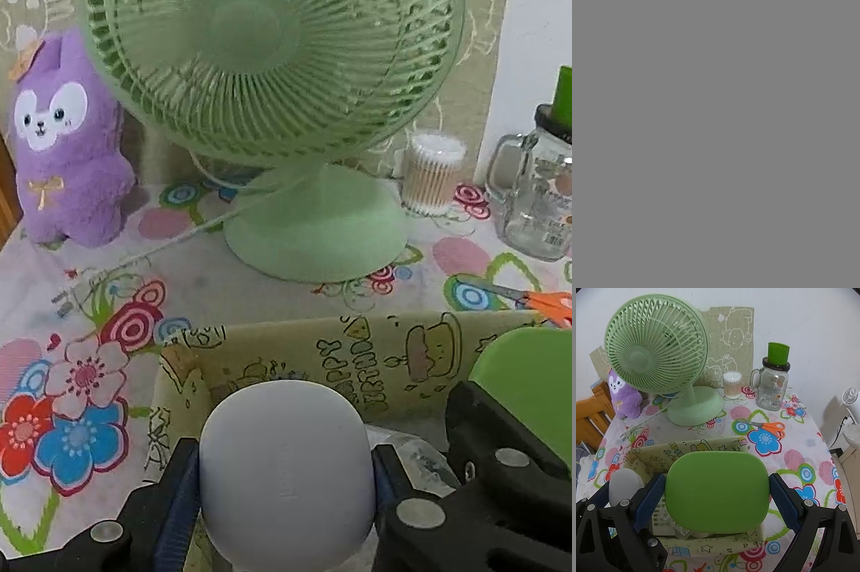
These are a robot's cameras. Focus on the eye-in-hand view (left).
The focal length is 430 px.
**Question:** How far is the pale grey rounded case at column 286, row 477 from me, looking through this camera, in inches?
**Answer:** 3.8 in

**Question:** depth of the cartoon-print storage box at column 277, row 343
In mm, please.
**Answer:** 200 mm

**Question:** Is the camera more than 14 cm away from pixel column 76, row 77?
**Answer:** Yes

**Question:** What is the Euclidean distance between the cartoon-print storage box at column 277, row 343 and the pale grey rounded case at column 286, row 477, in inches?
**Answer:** 4.1 in

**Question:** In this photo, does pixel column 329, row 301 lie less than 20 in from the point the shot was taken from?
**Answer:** Yes

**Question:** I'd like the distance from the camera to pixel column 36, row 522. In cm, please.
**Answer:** 21.3 cm

